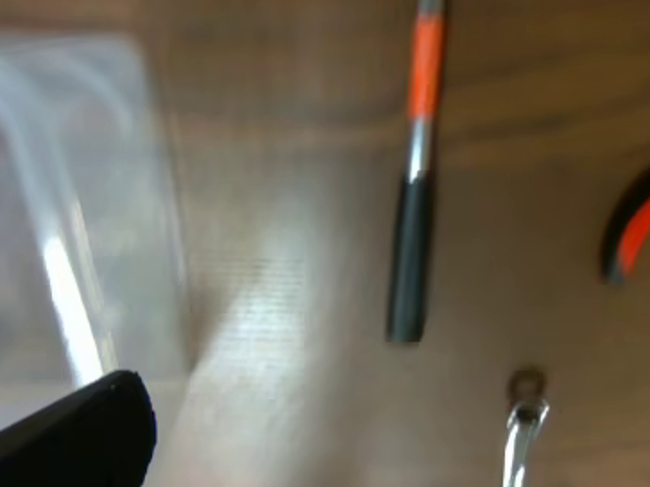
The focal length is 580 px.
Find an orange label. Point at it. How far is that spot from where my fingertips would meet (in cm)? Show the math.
Where the fingertips would meet: pixel (412, 416), depth ≈ 9.5 cm
Orange label: pixel (428, 25), depth ≈ 20.4 cm
Ahead = object depth − fingertip depth = 20.4 − 9.5 = 10.9 cm
Right of the fingertips ≈ 0.6 cm
Down from the fingertips ≈ -9.7 cm
Distance = √(ahead² + right² + down²) = √(10.9² + 0.6² + (-9.7)²) = 14.6 cm
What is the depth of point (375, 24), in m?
0.213
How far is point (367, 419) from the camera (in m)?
0.288
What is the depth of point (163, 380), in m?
0.270
